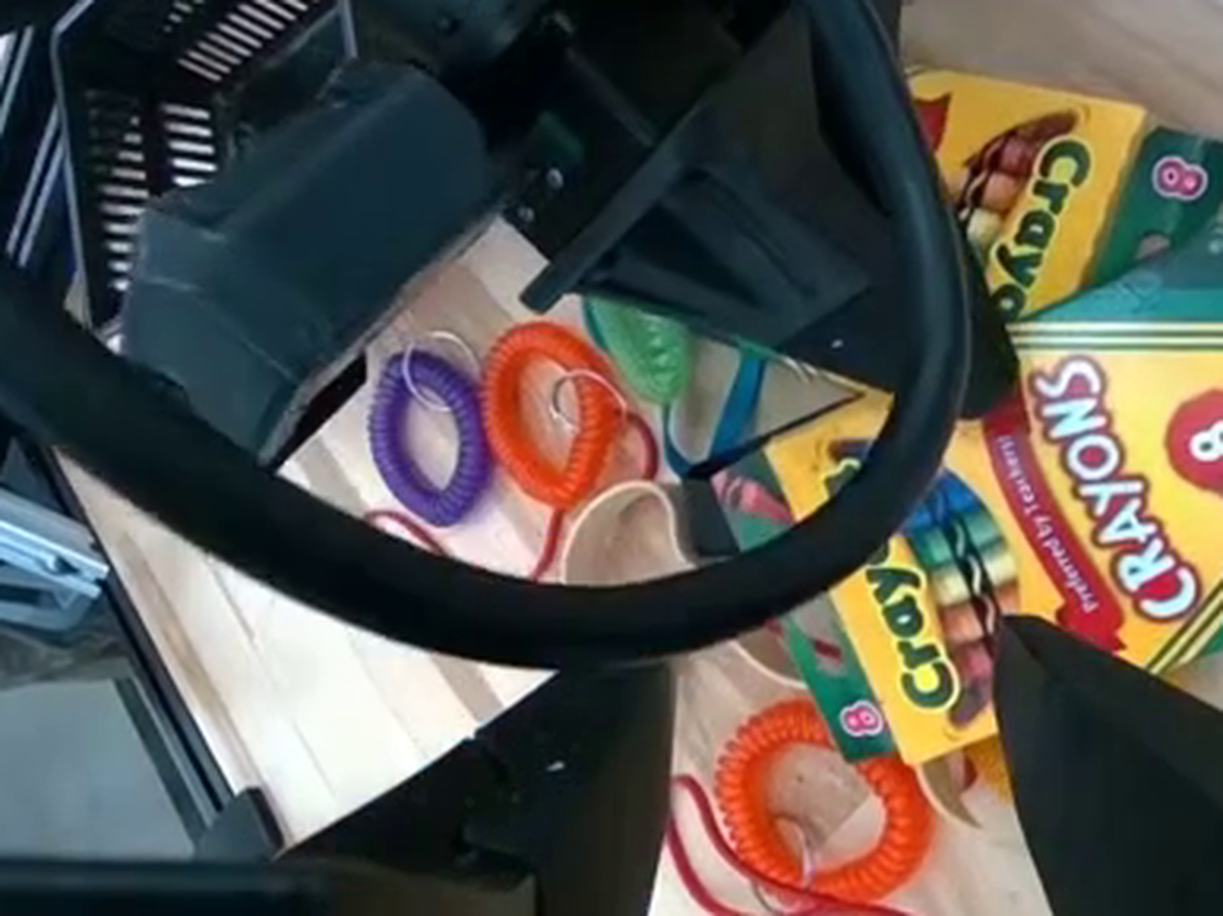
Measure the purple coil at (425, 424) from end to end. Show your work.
Actual span ≈ 5.5 cm
Endpoints: (412, 351), (444, 525)
Span in pixels = √((444 - 412)² + (525 - 351)²) = 177 px
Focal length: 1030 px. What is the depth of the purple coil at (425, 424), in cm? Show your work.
Depth = focal length · actual span / span in pixels = 1030 · 5.5 / 177 = 32.0 cm
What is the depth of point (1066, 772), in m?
0.086
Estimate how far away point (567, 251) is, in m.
0.147
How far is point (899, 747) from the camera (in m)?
0.218
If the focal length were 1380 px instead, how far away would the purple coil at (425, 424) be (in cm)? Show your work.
Depth = focal length · actual span / span in pixels = 1380 · 5.5 / 177 = 42.9 cm
